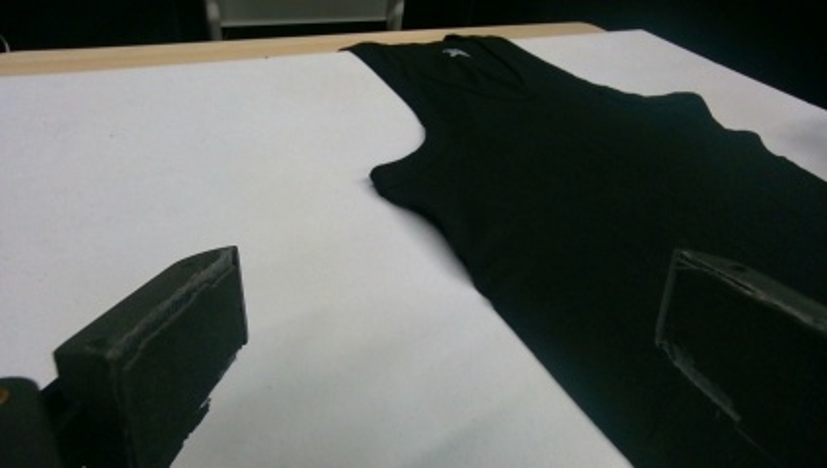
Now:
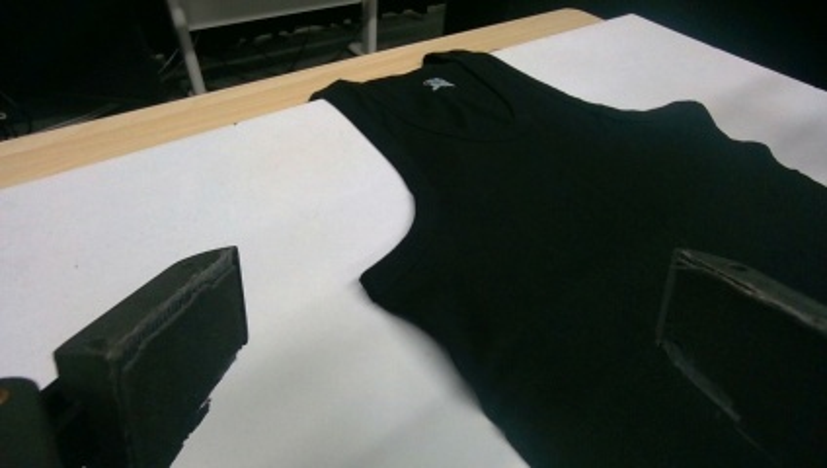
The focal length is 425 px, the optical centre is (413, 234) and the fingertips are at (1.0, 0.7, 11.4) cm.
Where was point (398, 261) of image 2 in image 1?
[406, 167]
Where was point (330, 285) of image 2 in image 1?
[343, 179]
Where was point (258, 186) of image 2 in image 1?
[283, 102]
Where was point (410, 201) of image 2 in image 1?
[421, 130]
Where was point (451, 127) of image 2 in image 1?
[465, 84]
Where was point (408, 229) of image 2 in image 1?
[418, 147]
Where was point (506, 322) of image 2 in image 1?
[502, 223]
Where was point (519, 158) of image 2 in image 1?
[525, 113]
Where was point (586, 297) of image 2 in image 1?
[578, 216]
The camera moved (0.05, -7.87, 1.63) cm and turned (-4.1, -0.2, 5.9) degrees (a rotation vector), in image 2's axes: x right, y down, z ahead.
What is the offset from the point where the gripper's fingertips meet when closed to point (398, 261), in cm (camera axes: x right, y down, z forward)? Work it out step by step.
In image 1: (406, 167)
Lens distortion: small
Corrected for the turn = (406, 167) rotated by (4.1, 0.2, -5.9) degrees = (399, 137)
Shift in y = 137 - 261 = -124 px
Pixels from centre = 137 - 234 = -97 px
Depth = (focal length * move down - pixels from centre * move ahead) / shift = (425 * (-7.87) - (-97) * 1.63) / (-124) = (-3344.75 - (-158.11)) / (-124) = -3186.64 / (-124) = 25.7 cm
Right of the camera = (x - centre x) * depth / focal length = (398 - 413) * 25.7 / 425 = -0.9 cm
Down from the camera = (y - centre y) * depth / focal length = (261 - 234) * 25.7 / 425 = 1.6 cm
Offset = (right, down, depth) - fingertips = (-0.9, 1.6, 25.7) - (1.0, 0.7, 11.4) = (-1.9, 0.9, 14.3) cm
Between the fingers? no
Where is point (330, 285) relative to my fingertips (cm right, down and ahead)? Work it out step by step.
In image 1: (343, 179)
Lens distortion: small
Corrected for the turn = (343, 179) rotated by (4.1, 0.2, -5.9) degrees = (337, 155)
Shift in y = 155 - 285 = -130 px
Pixels from centre = 155 - 234 = -79 px
Depth = (focal length * move down - pixels from centre * move ahead) / shift = (425 * (-7.87) - (-79) * 1.63) / (-130) = (-3344.75 - (-128.77)) / (-130) = -3215.98 / (-130) = 24.7 cm
Right of the camera = (x - centre x) * depth / focal length = (330 - 413) * 24.7 / 425 = -4.8 cm
Down from the camera = (y - centre y) * depth / focal length = (285 - 234) * 24.7 / 425 = 3.0 cm
Offset = (right, down, depth) - fingertips = (-4.8, 3.0, 24.7) - (1.0, 0.7, 11.4) = (-5.8, 2.3, 13.3) cm
Between the fingers? no
